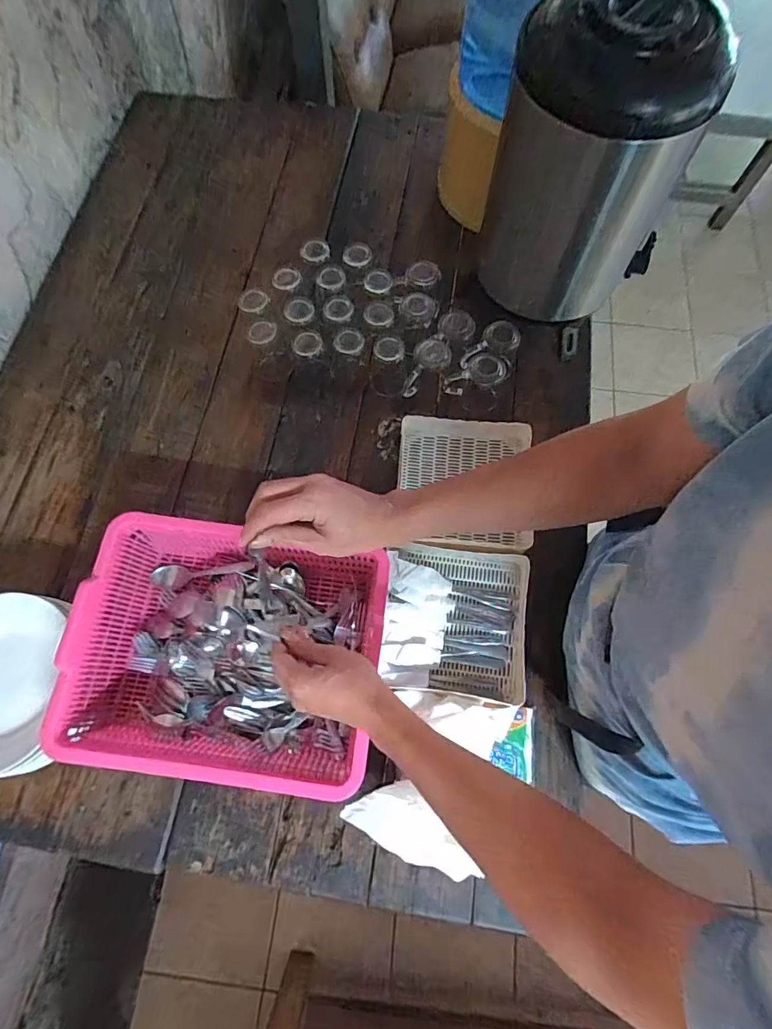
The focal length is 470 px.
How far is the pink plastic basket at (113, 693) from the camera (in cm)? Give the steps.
Edge pixels: (67, 621), (376, 666)
True size ≈ 42.1 cm
Size in pixels = √((376 - 67)² + (666 - 621)²) = 312 px
Distance from the camera = focal length · true size / size in pixels = 470 · 42.1 / 312 = 63.4 cm
